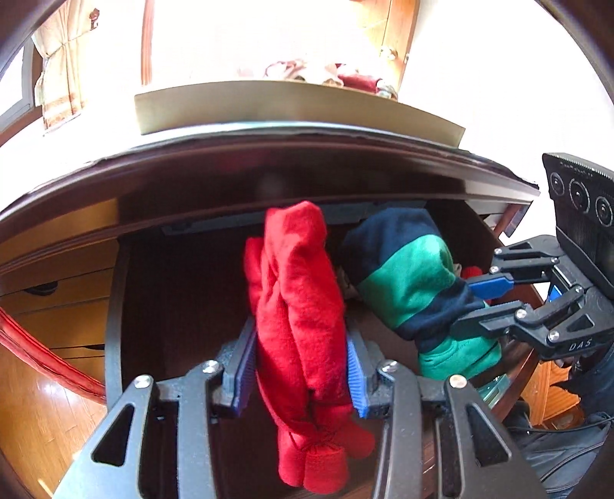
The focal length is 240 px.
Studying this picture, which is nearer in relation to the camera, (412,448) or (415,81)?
(412,448)

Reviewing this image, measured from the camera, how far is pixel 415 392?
6.4 cm

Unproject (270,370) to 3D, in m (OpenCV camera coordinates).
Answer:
(-0.013, 0.047, 0.096)

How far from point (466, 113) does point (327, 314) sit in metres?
1.142

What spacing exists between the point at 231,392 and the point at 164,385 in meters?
0.027

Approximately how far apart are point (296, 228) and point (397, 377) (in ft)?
0.249

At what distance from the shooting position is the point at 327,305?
0.102 meters

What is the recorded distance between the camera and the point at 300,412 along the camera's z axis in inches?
3.91

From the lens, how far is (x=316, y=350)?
0.096 meters

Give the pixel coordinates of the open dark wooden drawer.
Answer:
(184,291)

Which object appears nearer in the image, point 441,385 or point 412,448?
point 412,448

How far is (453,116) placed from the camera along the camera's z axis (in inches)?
28.43

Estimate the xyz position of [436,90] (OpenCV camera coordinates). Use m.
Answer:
(0.600, -0.773, 0.694)

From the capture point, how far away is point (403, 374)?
0.074 m

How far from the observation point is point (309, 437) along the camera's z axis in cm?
9.2

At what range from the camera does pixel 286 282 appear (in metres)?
0.100

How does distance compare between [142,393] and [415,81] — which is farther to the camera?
[415,81]

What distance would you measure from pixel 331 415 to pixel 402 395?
0.162 feet
